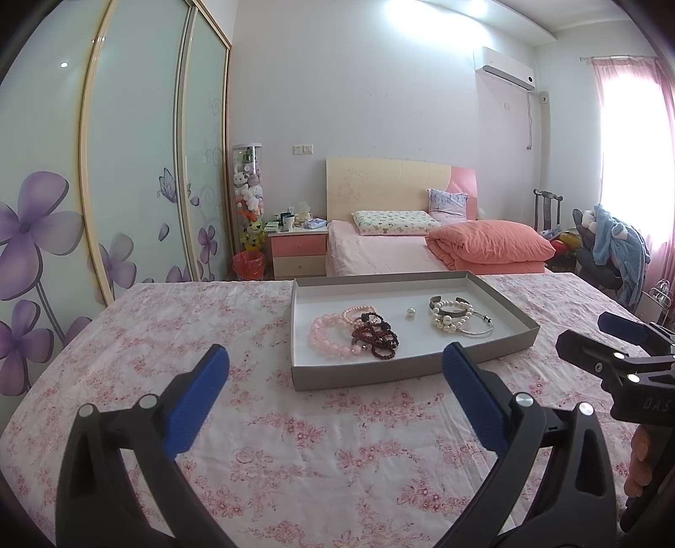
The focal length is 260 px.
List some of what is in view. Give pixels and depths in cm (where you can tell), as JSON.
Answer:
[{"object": "pink nightstand", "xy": [298, 253], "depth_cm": 204.5}, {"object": "pink bead bracelet", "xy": [327, 339]}, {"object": "pearl bracelet", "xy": [449, 325]}, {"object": "floral sliding wardrobe", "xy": [106, 190]}, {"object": "silver bangle", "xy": [479, 329]}, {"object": "dark red bead bracelet", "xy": [378, 337]}]

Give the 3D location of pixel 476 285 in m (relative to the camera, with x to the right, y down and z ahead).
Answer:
(0.258, 0.019, 0.427)

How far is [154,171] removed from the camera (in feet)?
3.239

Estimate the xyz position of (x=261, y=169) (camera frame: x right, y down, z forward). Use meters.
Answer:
(-0.656, -0.929, 2.079)

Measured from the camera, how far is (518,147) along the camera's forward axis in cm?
215.1

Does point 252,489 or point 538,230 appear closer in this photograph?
point 252,489

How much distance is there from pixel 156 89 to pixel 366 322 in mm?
1476

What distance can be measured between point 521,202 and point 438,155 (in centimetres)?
126.6

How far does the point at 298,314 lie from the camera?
1.238ft

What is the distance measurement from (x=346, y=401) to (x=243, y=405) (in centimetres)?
10.2

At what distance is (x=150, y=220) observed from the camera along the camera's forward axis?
101.1cm

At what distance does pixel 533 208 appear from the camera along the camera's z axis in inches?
96.43

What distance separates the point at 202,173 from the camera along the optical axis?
154.7 cm

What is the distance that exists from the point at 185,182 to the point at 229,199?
0.874 m

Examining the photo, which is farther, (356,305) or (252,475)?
(356,305)

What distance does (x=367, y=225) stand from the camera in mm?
1861

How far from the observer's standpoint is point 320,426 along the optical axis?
205 millimetres

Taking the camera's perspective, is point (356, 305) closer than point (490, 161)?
Yes
